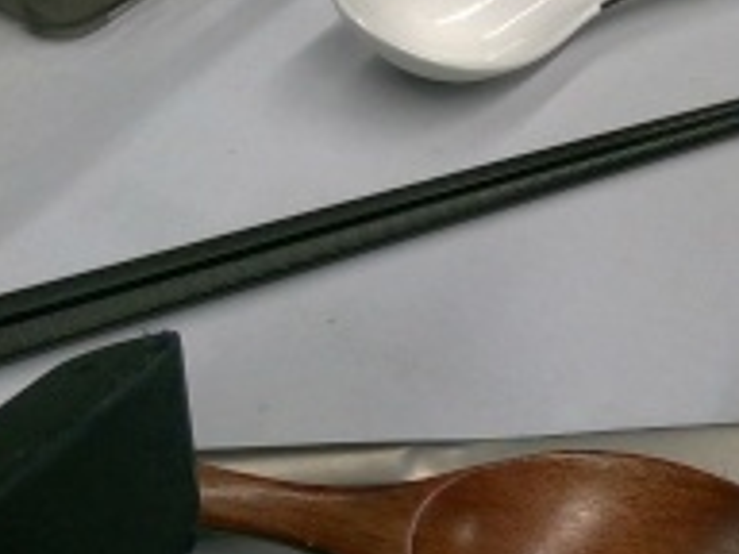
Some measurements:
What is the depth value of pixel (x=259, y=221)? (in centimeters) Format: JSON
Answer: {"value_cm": 18.0}
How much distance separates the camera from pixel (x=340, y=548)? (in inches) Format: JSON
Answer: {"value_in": 4.7}
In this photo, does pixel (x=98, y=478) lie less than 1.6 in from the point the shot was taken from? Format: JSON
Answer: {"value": false}
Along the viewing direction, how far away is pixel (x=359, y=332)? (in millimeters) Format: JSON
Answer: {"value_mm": 161}
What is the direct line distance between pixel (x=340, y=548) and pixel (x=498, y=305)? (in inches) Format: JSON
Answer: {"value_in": 2.5}
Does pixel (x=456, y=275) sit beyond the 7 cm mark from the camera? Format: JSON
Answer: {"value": true}
